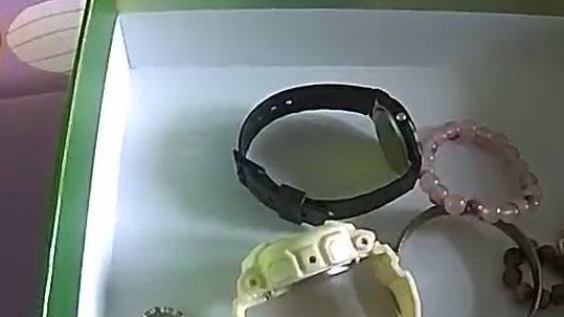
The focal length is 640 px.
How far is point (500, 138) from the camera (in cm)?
25.9
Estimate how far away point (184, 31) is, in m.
0.271
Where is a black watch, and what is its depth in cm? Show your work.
Location: (396, 135)
Opposite edges: (237, 170), (417, 134)
Size in the image = √((417 - 237)² + (170 - 134)²) = 184 px
Physical size ≈ 7.0 cm
Depth = focal length × physical size / size in the image = 640 × 7.0 / 184 = 24.3 cm
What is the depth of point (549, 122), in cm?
26.5
